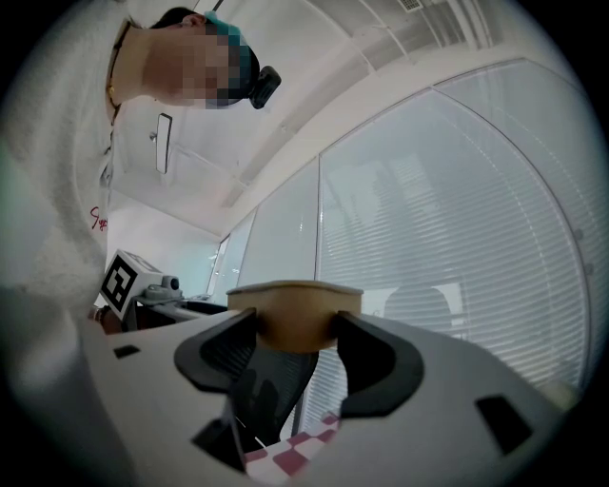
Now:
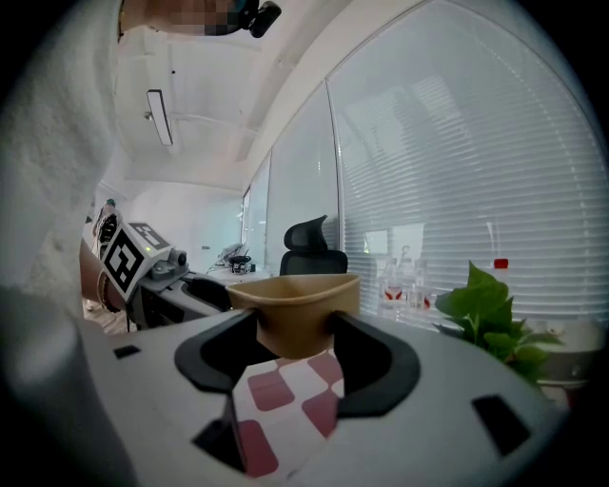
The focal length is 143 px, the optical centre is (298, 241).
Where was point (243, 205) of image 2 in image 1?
[218, 251]
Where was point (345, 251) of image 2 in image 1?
hidden
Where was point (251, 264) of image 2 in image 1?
hidden
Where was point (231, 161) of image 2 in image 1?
[218, 204]
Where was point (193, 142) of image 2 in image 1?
[186, 176]
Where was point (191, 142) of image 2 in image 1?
[185, 176]
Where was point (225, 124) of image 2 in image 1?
[221, 169]
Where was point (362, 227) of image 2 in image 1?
hidden
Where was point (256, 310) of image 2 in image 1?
on the gripper
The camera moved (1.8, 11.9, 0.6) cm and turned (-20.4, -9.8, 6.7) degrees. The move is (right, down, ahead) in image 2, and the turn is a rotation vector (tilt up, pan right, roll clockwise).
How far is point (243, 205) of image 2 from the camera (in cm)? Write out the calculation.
Same point in image 1: (218, 251)
Lens distortion: too large to triangulate
Depth ≈ 321.2 cm
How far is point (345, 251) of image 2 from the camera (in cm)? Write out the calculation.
Same point in image 1: hidden, so can't triangulate
Depth ≈ 67.0 cm
